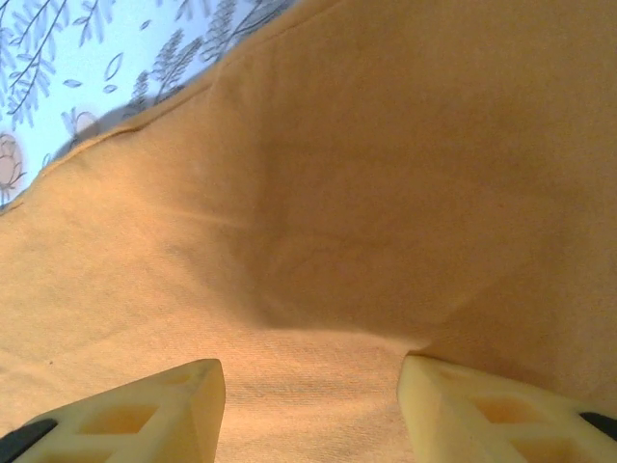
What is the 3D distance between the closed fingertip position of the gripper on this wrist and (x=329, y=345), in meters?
0.009

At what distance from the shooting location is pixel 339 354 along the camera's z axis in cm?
9.8

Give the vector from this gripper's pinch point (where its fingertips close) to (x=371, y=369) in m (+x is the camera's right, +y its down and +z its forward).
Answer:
(0.014, 0.000, 0.002)

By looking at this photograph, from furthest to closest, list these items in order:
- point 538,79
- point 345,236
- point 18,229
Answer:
point 18,229
point 345,236
point 538,79

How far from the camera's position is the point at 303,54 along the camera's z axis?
0.087m

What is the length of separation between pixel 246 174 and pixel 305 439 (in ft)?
0.252

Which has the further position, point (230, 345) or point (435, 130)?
point (230, 345)

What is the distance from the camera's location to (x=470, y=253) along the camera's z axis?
0.267 feet

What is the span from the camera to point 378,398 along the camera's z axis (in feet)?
0.317

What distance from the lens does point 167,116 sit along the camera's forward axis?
10.4cm

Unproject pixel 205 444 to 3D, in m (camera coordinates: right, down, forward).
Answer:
(-0.022, 0.045, 0.079)

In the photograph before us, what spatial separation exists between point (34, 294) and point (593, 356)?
0.177 metres

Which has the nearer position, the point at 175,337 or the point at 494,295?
the point at 494,295

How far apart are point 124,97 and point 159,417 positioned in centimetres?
8.8

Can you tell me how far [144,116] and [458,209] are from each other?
89 mm

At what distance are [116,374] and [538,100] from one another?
0.494ft

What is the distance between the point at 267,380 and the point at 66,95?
0.354ft

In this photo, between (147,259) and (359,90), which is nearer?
(359,90)

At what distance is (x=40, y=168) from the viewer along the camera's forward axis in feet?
0.420

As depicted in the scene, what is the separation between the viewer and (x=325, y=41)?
8.4 centimetres

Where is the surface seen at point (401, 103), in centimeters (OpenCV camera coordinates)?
(1.9, -2.7, 8.1)

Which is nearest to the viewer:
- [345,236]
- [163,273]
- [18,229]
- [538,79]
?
[538,79]

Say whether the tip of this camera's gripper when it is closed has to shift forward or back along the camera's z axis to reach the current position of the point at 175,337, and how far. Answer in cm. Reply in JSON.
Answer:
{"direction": "forward", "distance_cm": 2.6}

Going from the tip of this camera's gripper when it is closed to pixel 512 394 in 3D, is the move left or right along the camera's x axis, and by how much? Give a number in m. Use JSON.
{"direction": "right", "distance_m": 0.037}

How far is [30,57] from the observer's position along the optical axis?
0.120 metres

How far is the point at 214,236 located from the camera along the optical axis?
10.6 cm

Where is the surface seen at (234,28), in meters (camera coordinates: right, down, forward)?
(-0.019, -0.050, 0.092)
